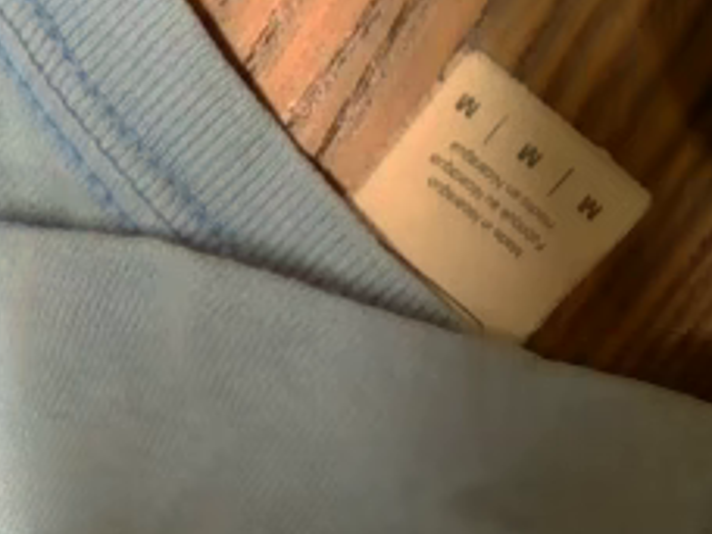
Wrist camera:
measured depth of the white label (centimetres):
11.3
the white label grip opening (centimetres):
2.5
